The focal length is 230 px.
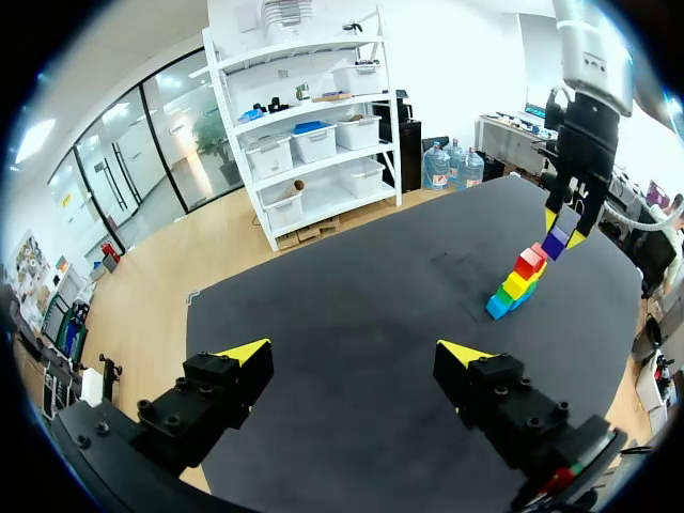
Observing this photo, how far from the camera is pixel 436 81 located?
1.690 meters

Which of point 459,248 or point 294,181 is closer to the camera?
point 459,248

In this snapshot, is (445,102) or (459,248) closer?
(459,248)

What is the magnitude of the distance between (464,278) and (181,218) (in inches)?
131.71

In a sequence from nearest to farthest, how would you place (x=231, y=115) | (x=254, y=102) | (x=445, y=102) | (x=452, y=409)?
(x=452, y=409) → (x=231, y=115) → (x=254, y=102) → (x=445, y=102)

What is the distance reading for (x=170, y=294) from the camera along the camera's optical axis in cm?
142.3

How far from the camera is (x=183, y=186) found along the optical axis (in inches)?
90.51

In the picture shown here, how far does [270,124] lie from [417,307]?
1718 mm

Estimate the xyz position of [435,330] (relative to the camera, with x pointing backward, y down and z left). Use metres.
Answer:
(-0.319, 0.107, -0.128)

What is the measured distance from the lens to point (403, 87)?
1.663 m

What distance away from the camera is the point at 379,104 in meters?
1.468

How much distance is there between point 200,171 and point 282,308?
2993 millimetres

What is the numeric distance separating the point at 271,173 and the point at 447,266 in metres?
1.274

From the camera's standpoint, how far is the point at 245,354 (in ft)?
0.281

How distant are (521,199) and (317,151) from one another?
120.7 cm

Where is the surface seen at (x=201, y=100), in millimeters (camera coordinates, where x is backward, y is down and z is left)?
(-1716, -1926, 1811)

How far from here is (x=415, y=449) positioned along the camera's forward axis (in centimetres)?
19.8

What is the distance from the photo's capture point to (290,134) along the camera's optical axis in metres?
1.318

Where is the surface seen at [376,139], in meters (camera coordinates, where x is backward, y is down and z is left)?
(-1.458, -0.884, -0.177)

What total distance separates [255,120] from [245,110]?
1.527 ft

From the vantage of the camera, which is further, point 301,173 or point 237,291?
point 301,173

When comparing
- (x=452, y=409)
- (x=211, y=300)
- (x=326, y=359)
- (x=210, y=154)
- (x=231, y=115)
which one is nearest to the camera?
(x=452, y=409)

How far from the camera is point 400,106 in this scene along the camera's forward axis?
5.083ft
